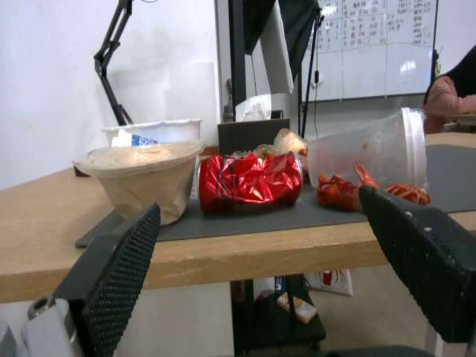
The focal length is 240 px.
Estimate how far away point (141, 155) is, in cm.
40.4
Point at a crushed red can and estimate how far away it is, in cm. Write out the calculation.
Location: (248, 181)
Opposite edges: (198, 185), (301, 176)
Apparent size = √((301 − 198)² + (185 − 176)²) = 103 px
Real size ≈ 13.0 cm
Depth = focal length × real size ÷ apparent size = 240 × 13.0 ÷ 103 = 30.3 cm
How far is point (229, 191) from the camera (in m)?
0.300
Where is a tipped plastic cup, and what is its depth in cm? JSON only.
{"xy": [372, 148], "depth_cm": 32.1}
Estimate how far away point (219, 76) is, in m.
0.843
